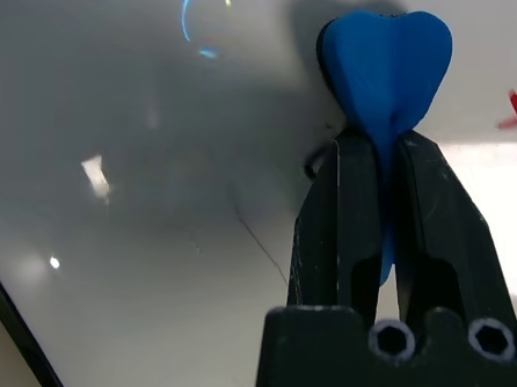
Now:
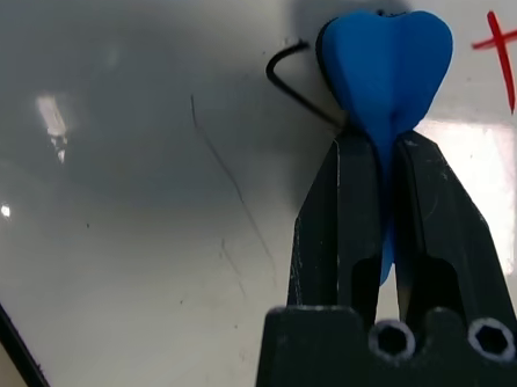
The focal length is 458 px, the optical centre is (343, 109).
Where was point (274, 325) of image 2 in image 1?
on the gripper
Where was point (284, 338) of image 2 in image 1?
on the gripper
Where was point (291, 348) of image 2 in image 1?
on the gripper
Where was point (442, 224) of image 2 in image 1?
on the gripper
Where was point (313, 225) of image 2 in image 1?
on the gripper
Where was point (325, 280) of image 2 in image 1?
on the gripper
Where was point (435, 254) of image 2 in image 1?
on the gripper
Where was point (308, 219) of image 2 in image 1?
on the gripper
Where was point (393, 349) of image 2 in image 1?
on the gripper
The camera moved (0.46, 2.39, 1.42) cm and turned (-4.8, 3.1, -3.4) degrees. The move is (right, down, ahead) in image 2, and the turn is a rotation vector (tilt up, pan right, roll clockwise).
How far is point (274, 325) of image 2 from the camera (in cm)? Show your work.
In image 1: it moves with the camera, so can't triangulate
Depth by eye: about 6.0 cm
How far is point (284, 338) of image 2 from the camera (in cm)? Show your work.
In image 1: it moves with the camera, so can't triangulate
Depth by eye: about 5.8 cm
